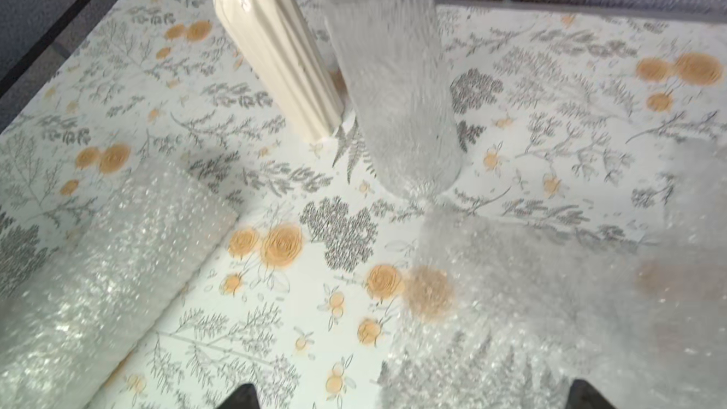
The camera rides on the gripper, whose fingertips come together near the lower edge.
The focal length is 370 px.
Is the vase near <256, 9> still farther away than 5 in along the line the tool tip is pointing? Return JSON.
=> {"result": true}
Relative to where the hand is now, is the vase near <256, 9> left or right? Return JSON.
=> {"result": "left"}
